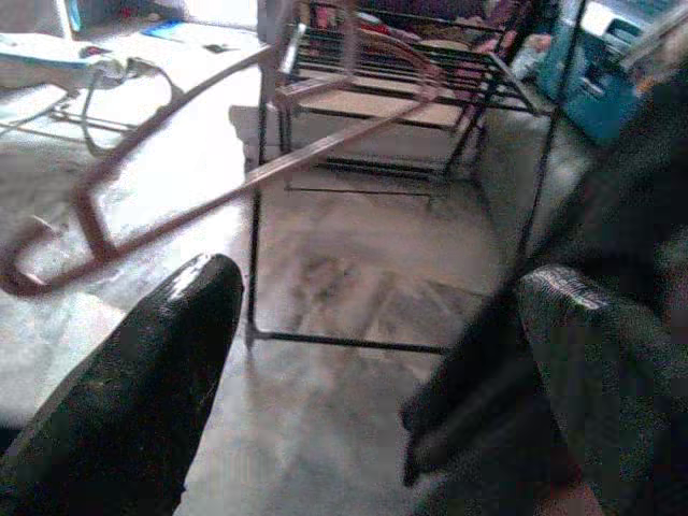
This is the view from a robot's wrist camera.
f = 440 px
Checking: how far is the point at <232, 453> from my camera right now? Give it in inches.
30.2
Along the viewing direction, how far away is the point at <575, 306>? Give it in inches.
3.2
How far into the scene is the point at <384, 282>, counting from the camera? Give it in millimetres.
1129
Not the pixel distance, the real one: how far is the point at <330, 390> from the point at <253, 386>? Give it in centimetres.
15.4
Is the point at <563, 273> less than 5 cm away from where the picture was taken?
Nope.
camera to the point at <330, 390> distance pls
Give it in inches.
34.5
